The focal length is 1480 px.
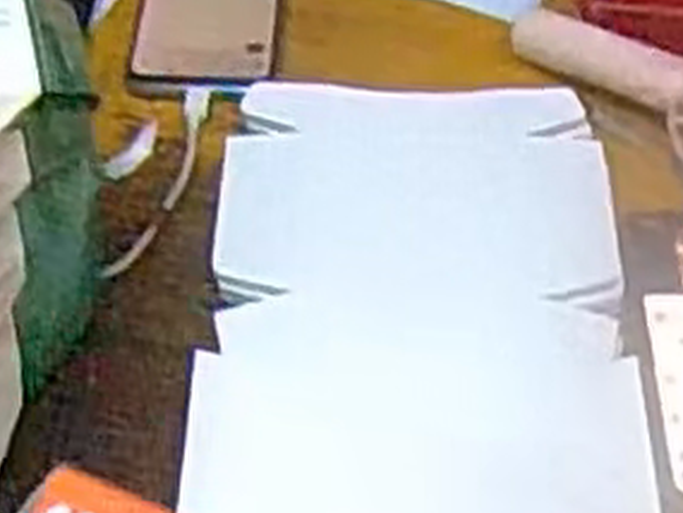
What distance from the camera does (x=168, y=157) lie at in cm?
71.3

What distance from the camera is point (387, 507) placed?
0.56m

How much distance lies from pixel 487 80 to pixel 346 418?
0.25m

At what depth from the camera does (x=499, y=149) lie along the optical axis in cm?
70.7

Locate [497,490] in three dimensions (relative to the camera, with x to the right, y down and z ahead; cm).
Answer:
(6.0, 9.0, 56.6)

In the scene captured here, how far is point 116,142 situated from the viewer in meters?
0.74

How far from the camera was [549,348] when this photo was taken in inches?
24.25

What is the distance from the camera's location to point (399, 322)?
2.064ft

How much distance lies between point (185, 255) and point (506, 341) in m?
0.15

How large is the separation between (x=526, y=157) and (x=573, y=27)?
98 mm

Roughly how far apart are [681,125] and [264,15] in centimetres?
23.0

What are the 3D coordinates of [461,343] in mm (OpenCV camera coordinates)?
(50, 37, 620)

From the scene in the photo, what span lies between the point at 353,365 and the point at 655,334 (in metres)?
0.13

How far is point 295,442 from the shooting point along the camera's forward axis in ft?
1.91

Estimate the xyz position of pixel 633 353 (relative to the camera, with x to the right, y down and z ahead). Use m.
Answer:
(0.122, 0.041, 0.613)

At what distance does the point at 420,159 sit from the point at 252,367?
15.1 cm

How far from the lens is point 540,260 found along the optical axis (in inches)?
25.76

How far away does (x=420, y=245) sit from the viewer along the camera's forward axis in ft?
2.17
